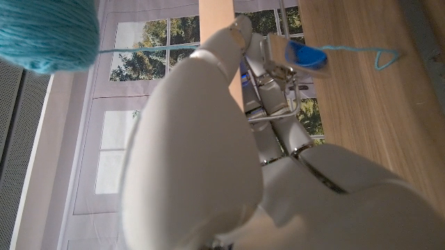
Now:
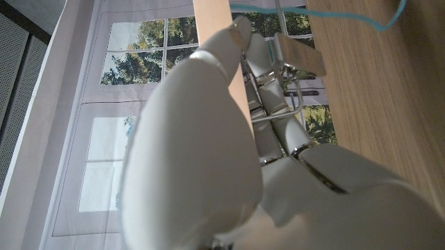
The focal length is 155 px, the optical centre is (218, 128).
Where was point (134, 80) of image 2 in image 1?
[140, 76]
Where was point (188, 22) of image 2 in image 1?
[189, 22]
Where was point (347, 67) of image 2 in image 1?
[331, 64]
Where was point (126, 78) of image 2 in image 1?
[132, 75]
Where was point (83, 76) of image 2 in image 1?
[92, 73]
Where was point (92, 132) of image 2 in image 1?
[103, 124]
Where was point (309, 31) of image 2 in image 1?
[301, 30]
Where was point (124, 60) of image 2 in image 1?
[131, 58]
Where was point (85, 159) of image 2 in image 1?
[99, 148]
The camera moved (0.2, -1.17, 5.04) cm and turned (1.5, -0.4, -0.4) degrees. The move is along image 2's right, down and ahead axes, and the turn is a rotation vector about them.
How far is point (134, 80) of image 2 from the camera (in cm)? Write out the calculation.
Same point in image 1: (140, 76)
Lens distortion: small
Corrected for the turn = (140, 76) rotated by (-1.5, 0.4, 0.4) degrees = (142, 80)
Disparity in x = 142 - 134 = 8 px, too small to triangulate
Depth by eye: about 48.9 cm
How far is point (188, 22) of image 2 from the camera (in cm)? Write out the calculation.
Same point in image 1: (189, 22)
Lens distortion: small, but non-square pixels can throw off triangulation
Depth by eye: about 53.4 cm
